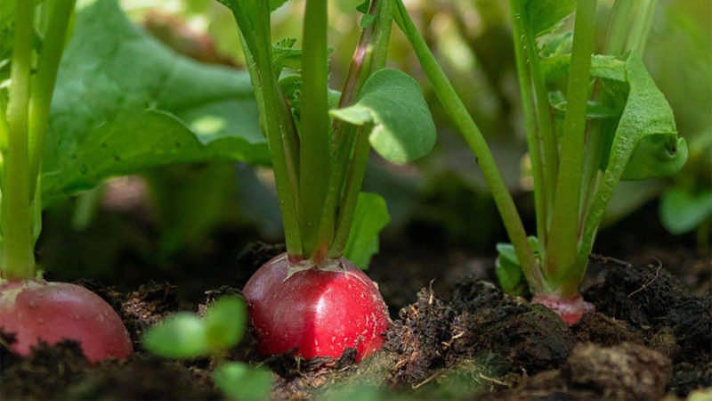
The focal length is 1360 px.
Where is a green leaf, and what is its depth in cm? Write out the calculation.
Location: (627, 139)
Edges: (581, 260), (652, 80)
Apparent span = sqrt((652 - 581)**2 + (260 - 80)**2) = 193 px
Physical span ~ 4.3 cm
Depth = focal length * physical span / apparent span = 1360 * 4.3 / 193 = 30.3 cm
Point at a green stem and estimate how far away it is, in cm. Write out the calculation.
Location: (272, 118)
Edges: (238, 2), (299, 257)
Apparent span = sqrt((299 - 238)**2 + (257 - 2)**2) = 262 px
Physical span ~ 5.6 cm
Depth = focal length * physical span / apparent span = 1360 * 5.6 / 262 = 29.1 cm
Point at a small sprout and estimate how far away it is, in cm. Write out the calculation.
Location: (198, 331)
Edges: (146, 347), (246, 316)
Apparent span = sqrt((246 - 146)**2 + (347 - 316)**2) = 105 px
Physical span ~ 1.7 cm
Depth = focal length * physical span / apparent span = 1360 * 1.7 / 105 = 22.0 cm
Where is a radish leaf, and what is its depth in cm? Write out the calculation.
Location: (392, 116)
Edges: (366, 81), (424, 154)
Apparent span = sqrt((424 - 366)**2 + (154 - 81)**2) = 93 px
Physical span ~ 1.8 cm
Depth = focal length * physical span / apparent span = 1360 * 1.8 / 93 = 26.3 cm
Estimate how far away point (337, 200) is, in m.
0.300
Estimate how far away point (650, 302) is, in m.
0.305
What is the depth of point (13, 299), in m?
0.274
